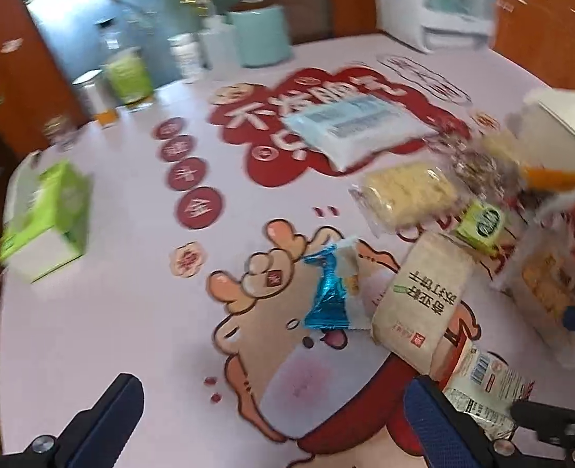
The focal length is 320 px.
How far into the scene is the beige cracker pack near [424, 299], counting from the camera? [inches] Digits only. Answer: 9.1
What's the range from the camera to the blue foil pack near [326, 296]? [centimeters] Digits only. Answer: 23.5
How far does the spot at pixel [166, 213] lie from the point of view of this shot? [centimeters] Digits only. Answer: 33.9
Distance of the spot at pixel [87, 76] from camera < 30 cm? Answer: no
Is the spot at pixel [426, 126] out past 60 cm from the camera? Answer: no
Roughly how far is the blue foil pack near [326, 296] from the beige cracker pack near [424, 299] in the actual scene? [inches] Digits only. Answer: 3.1
